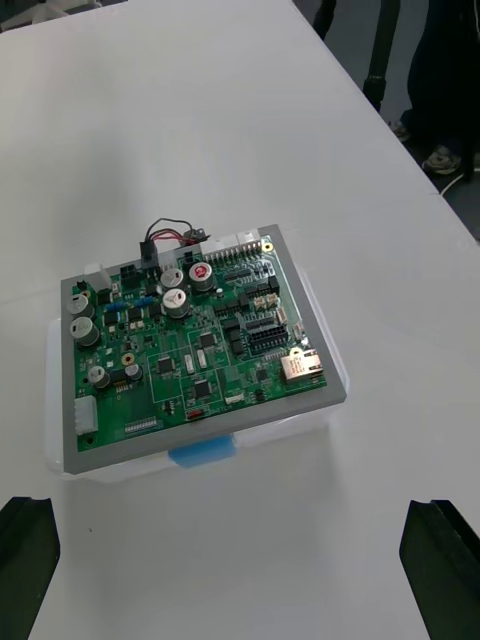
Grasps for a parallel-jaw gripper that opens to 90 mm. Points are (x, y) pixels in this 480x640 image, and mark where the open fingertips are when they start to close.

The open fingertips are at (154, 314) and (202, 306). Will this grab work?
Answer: Yes

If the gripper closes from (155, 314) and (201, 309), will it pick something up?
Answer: Yes

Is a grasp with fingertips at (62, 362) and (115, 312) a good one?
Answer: Yes

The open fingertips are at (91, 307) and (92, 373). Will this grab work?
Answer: No

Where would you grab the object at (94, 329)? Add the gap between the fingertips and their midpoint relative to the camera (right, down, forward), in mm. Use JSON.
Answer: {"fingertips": [[51, 353], [123, 317]], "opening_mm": 59, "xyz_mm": [-111, 10, 299]}

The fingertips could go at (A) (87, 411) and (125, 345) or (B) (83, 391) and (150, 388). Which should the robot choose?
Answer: A

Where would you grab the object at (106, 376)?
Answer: [[64, 380], [172, 374]]

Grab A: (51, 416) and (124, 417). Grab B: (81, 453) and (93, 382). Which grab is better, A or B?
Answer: A

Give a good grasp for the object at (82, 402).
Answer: [[63, 420], [113, 412]]

